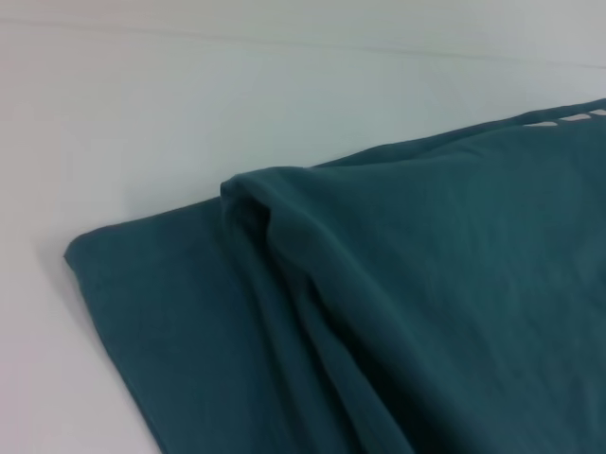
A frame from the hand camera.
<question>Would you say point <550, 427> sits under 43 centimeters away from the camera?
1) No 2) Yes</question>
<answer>2</answer>
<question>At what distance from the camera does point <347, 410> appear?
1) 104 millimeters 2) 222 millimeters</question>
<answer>2</answer>
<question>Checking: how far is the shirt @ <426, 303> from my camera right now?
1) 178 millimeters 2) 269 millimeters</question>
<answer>2</answer>
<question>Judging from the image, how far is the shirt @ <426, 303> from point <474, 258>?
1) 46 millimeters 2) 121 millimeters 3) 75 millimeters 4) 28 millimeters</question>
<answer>1</answer>
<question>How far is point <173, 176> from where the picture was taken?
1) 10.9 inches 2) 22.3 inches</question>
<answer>1</answer>
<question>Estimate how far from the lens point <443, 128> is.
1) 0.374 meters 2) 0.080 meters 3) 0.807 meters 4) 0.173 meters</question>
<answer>1</answer>
